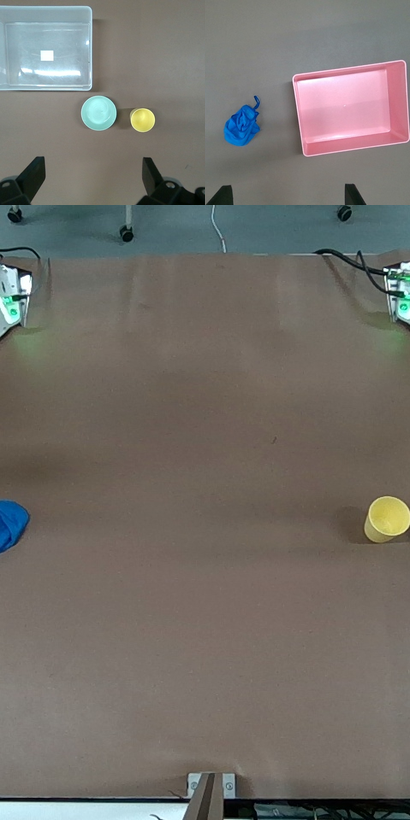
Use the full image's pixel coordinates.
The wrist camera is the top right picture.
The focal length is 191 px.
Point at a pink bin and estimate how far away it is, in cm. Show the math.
Location: (305, 147)
Endpoints: (298, 116), (407, 101)
Size in the image = sqrt((407 - 298)^2 + (116 - 101)^2) = 110 px
Actual size: about 33.7 cm
Distance from the camera = focal length * actual size / size in the image = 191 * 33.7 / 110 = 58.5 cm
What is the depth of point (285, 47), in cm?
60.8
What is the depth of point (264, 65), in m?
0.617
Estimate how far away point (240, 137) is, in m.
0.620
